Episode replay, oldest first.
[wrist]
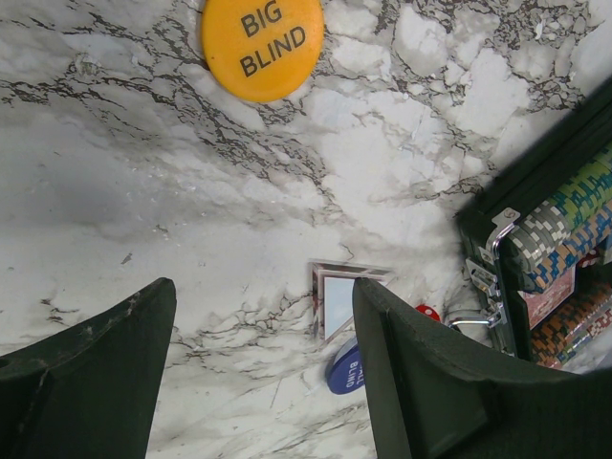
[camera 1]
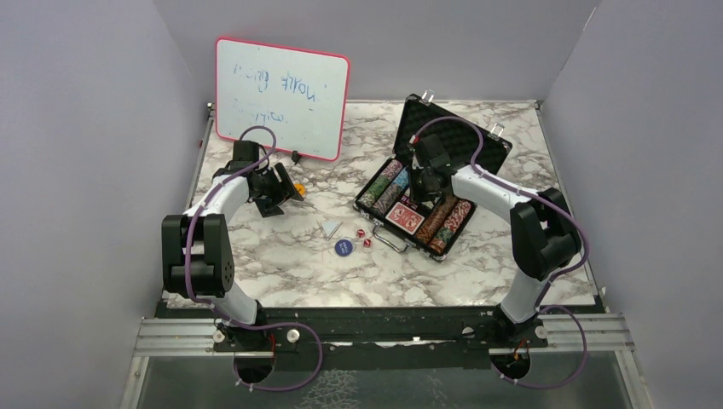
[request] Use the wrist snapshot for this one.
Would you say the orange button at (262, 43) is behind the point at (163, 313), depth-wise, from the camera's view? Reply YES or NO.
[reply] YES
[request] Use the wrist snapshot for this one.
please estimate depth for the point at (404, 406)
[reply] 9.1 cm
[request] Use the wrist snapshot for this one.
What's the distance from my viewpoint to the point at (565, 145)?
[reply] 26.8 cm
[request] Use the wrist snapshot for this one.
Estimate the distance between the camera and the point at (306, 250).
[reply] 22.4 cm
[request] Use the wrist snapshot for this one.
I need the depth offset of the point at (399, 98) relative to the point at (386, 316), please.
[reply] 9.8 cm
